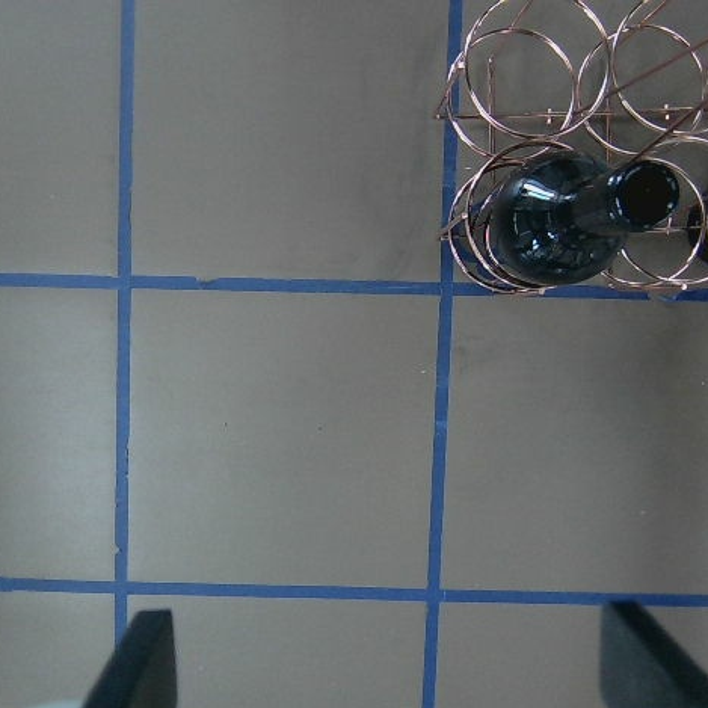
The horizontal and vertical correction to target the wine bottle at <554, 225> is 9.8 centimetres to the right and 10.9 centimetres up.
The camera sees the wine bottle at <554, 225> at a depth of 34.5 centimetres.
